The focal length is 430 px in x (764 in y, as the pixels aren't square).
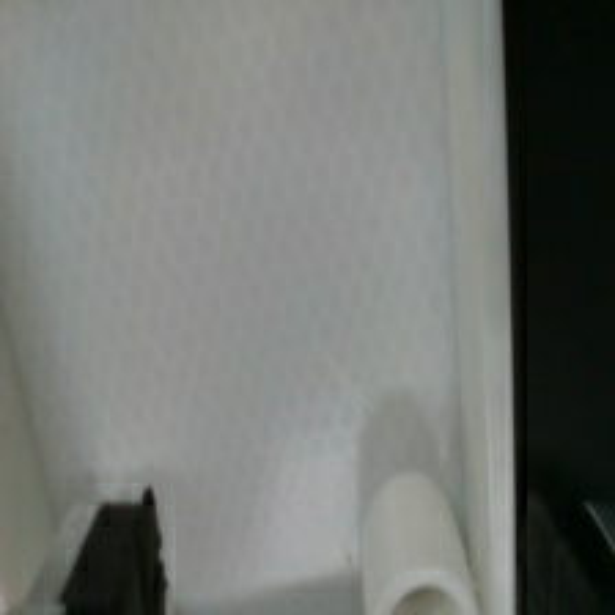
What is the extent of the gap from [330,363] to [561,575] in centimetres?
7.4

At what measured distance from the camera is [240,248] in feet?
0.448

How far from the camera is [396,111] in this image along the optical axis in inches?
5.00

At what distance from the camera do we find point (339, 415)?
0.147 m

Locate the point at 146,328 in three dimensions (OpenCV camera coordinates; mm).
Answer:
(-54, 5, 142)

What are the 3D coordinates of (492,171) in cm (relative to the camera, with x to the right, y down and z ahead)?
(5.7, -2.3, 13.6)

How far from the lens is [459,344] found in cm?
14.3

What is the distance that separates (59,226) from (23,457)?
49 mm

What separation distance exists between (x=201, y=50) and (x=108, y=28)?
27 millimetres

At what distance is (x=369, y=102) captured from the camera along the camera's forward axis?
0.127m

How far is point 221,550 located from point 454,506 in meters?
0.085

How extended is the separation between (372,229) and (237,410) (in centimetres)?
5.7

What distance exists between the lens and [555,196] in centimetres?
14.0

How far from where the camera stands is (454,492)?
154 mm

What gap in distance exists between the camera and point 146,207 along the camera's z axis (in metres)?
0.135

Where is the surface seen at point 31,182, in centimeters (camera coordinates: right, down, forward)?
(-8.6, -2.1, 13.3)

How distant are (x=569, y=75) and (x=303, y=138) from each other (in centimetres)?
8.1

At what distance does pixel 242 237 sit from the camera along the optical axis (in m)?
0.136
